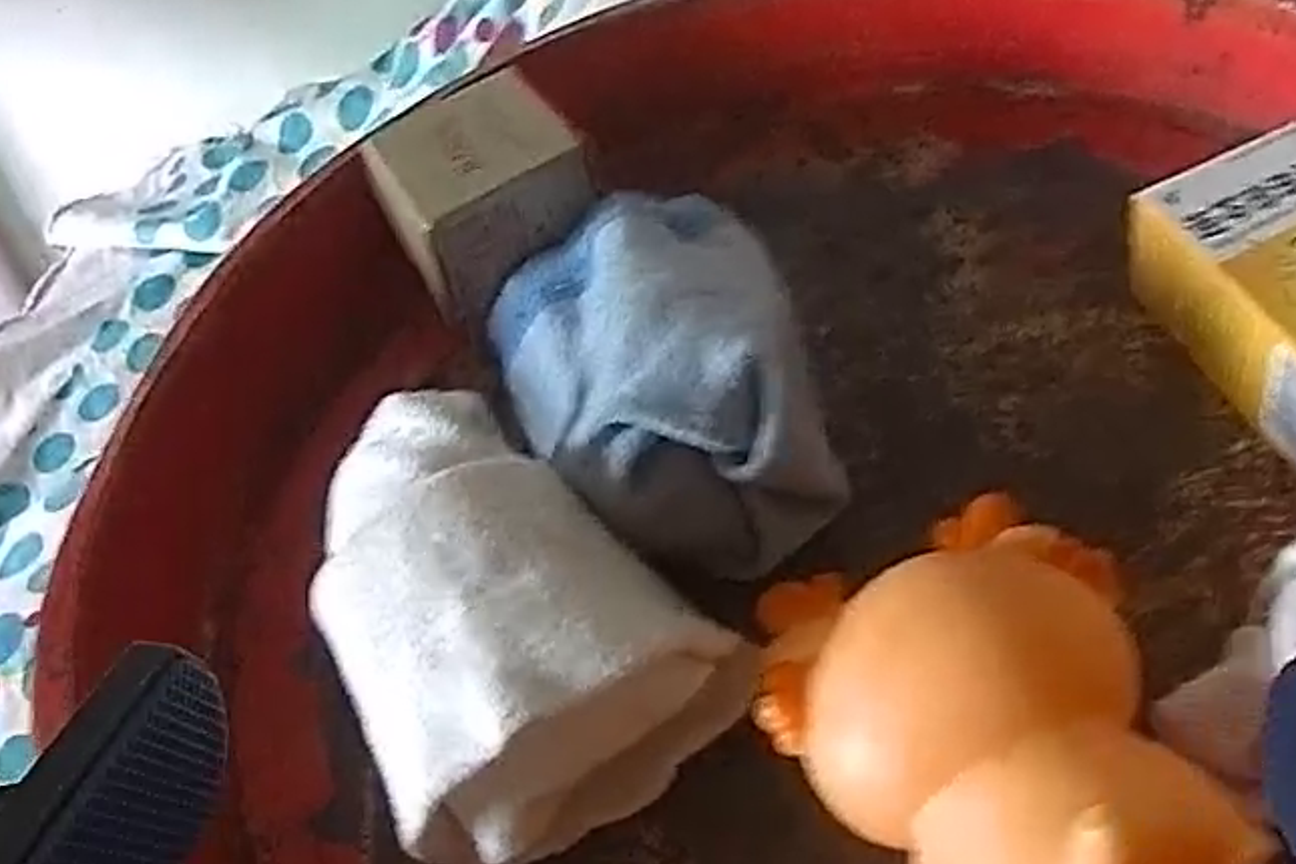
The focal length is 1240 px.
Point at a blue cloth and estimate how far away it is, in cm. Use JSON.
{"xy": [670, 374], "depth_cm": 20.5}
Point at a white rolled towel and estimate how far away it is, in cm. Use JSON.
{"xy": [489, 645], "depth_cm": 17.6}
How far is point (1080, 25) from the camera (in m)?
0.319
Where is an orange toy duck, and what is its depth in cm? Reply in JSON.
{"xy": [991, 746], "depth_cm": 16.0}
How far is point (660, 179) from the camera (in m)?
0.332
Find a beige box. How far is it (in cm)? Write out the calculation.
Pixel: (479, 173)
Opposite edges: (403, 244), (579, 139)
Size in pixels = sqrt((579 - 403)^2 + (244 - 139)^2) = 205 px
Physical size ≈ 4.5 cm
Distance = focal length * physical size / size in pixels = 1240 * 4.5 / 205 = 27.2 cm
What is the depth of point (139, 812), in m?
0.086
